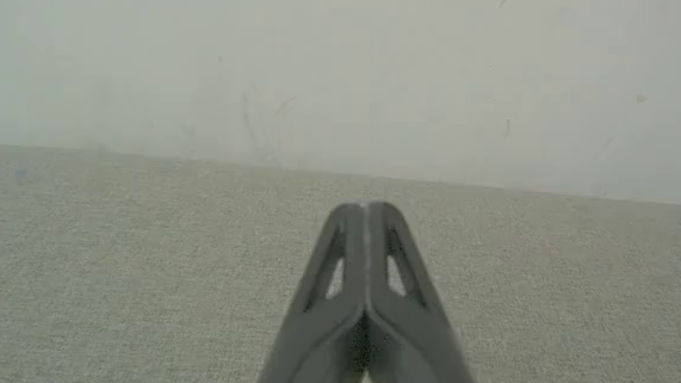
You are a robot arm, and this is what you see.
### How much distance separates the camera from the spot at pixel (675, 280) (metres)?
0.344 m

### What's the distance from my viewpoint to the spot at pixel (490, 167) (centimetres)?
61.5 cm

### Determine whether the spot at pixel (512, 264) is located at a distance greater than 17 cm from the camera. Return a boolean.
true

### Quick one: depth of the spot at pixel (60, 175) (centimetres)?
43.0 cm

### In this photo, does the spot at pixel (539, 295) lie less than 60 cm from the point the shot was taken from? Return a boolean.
true

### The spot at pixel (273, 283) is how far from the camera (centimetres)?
32.4 cm

